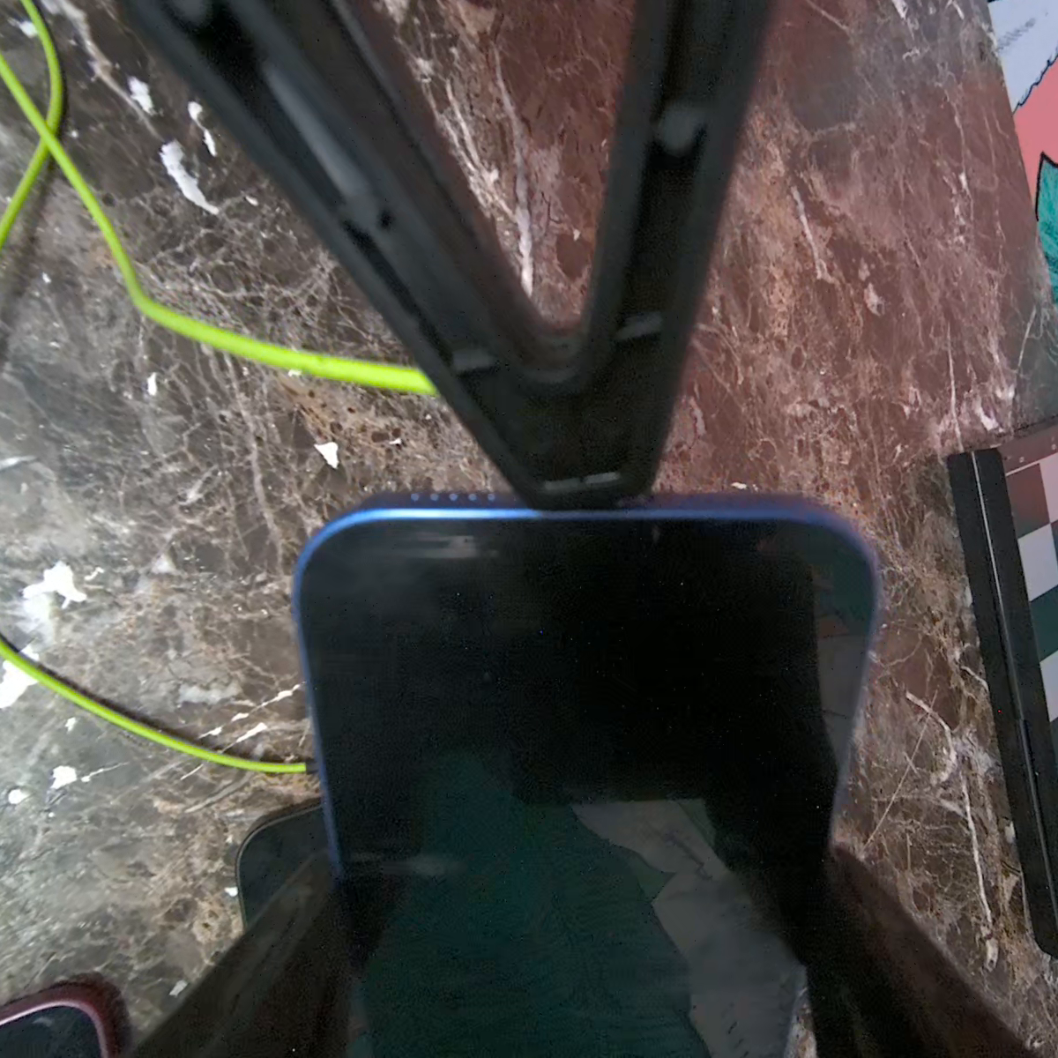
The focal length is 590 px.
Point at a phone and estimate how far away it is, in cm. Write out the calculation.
Pixel: (665, 611)
Endpoints: (322, 777), (843, 777)
Size in pixels = 843 - 322 = 521 px
True size ~ 6.4 cm
Depth = focal length * true size / size in pixels = 590 * 6.4 / 521 = 7.2 cm
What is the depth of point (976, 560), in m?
0.331
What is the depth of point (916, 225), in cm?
32.6
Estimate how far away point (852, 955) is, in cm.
6.9
